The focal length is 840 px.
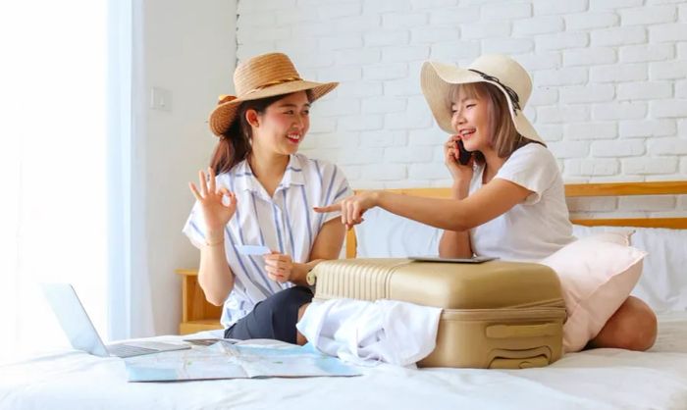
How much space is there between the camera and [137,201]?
9.57 feet

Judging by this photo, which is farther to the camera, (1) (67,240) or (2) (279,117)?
(1) (67,240)

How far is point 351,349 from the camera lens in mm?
1440

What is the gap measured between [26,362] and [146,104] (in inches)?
69.0

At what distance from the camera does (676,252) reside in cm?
257

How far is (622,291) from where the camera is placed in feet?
5.27

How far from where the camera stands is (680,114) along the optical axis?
2.95 metres

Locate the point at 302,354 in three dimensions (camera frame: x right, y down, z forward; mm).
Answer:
(-74, 272, 1528)

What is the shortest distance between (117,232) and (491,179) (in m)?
1.42

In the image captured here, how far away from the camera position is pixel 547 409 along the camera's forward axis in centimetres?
107

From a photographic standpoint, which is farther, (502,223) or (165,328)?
(165,328)

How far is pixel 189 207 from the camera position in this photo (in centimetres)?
336

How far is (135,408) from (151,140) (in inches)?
81.9

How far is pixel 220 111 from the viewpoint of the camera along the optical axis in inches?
81.9

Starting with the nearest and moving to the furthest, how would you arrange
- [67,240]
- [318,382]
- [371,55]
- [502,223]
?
[318,382]
[502,223]
[67,240]
[371,55]

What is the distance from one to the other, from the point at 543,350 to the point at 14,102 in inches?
70.8

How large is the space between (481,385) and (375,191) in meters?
0.57

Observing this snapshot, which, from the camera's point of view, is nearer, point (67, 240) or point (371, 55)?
point (67, 240)

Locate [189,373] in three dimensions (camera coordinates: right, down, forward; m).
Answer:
(-0.24, 0.26, 1.32)

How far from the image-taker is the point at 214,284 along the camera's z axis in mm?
1926

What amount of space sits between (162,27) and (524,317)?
2.23m

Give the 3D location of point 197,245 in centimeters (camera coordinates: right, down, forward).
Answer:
(-35, 10, 201)

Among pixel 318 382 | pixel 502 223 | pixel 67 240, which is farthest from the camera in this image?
pixel 67 240
